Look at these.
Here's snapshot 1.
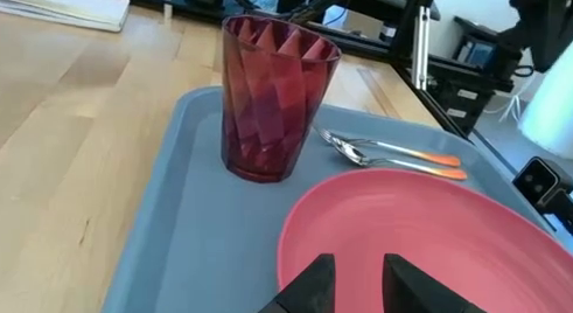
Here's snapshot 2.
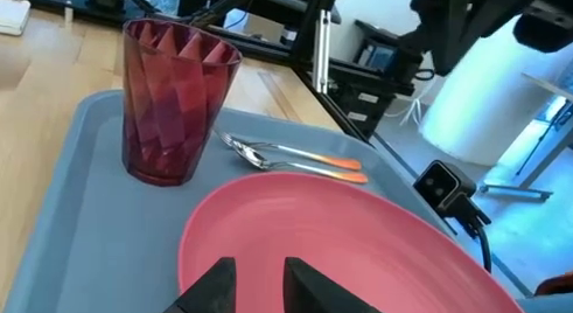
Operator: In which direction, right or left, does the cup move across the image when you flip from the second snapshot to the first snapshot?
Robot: Right.
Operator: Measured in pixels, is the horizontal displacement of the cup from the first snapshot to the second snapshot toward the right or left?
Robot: Left.
